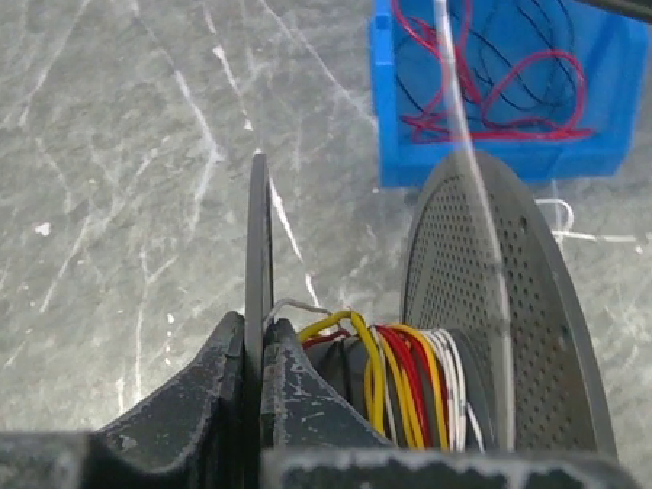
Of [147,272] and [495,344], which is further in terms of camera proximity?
[147,272]

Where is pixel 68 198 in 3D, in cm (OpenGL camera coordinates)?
(-20.6, 3.7, -49.0)

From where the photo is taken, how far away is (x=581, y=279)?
0.420 meters

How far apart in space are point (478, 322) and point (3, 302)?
0.402 m

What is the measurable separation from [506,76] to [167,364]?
1.079ft

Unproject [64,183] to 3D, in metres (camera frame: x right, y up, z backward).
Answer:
(-0.212, 0.049, -0.496)

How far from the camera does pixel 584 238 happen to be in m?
0.431

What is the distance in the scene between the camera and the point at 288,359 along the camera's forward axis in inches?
4.33

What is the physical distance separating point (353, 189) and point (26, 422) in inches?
11.17

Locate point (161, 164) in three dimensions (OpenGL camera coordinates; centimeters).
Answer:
(-13.1, 6.3, -49.2)

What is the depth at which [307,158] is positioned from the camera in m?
0.480

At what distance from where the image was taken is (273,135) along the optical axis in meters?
0.492

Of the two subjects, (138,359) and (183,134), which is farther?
(183,134)

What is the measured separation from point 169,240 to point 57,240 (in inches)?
3.62

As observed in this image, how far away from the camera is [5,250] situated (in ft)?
1.565

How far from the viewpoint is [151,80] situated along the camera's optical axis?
1.734 ft

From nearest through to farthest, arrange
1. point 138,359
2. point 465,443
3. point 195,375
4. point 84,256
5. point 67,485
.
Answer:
point 67,485 < point 195,375 < point 465,443 < point 138,359 < point 84,256

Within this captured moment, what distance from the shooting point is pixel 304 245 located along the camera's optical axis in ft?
1.480

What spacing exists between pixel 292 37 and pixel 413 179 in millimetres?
190

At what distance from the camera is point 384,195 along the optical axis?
0.461 metres

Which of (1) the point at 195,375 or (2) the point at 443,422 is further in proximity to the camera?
(2) the point at 443,422

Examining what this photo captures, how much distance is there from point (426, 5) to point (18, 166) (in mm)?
360

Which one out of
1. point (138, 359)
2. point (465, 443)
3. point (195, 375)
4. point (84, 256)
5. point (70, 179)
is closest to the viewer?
point (195, 375)
